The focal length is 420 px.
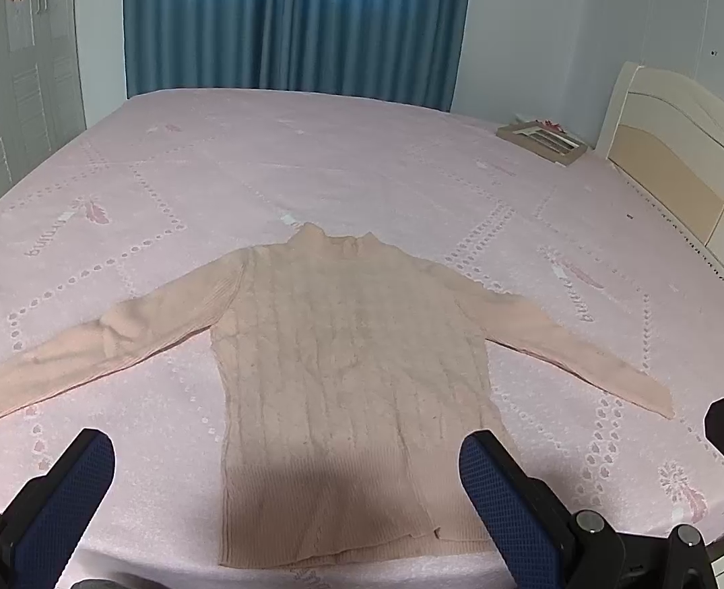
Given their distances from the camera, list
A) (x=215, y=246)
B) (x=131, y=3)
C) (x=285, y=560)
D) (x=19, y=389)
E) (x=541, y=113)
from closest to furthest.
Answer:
1. (x=285, y=560)
2. (x=19, y=389)
3. (x=215, y=246)
4. (x=131, y=3)
5. (x=541, y=113)

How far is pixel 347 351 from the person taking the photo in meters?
0.51

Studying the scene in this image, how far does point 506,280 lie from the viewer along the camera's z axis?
0.73 meters

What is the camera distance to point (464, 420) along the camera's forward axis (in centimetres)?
46.4

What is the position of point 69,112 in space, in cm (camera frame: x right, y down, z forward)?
(-170.8, -115.7, 187.9)

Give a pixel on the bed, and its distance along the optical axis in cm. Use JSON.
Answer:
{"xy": [295, 171], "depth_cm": 93.9}

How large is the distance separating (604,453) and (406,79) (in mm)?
2196

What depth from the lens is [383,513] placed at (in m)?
0.36

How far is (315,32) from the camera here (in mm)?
1896

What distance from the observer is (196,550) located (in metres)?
0.30

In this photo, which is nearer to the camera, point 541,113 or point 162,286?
point 162,286

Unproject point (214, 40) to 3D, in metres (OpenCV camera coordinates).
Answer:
(-0.747, -1.427, 1.885)

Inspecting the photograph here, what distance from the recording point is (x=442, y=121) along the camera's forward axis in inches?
62.10

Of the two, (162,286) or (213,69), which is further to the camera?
(213,69)

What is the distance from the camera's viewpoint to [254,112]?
4.297 ft

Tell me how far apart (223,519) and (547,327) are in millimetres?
554

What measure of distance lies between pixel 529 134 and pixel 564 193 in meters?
0.60

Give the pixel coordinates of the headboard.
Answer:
(712,171)

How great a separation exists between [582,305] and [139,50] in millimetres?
2442
